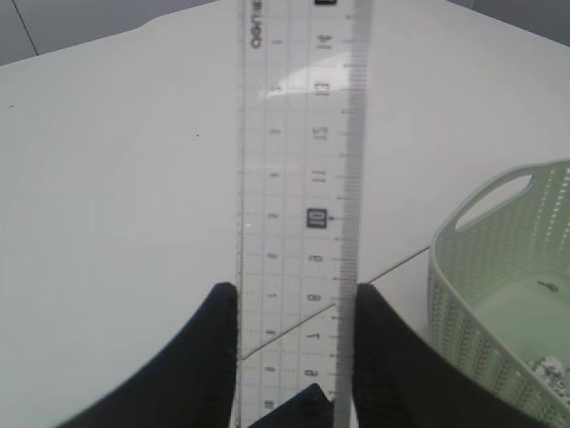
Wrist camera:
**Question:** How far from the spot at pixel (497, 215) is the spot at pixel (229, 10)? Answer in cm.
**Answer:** The distance is about 62.1 cm.

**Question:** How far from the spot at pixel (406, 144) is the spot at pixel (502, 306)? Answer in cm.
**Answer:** The distance is about 19.7 cm.

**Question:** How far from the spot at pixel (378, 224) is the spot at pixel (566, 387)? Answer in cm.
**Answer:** The distance is about 16.8 cm.

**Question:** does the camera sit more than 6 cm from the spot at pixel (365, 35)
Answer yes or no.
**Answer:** yes

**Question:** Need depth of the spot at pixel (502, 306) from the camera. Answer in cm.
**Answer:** 31.2 cm, roughly.

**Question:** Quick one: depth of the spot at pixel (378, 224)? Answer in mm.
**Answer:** About 377 mm from the camera.

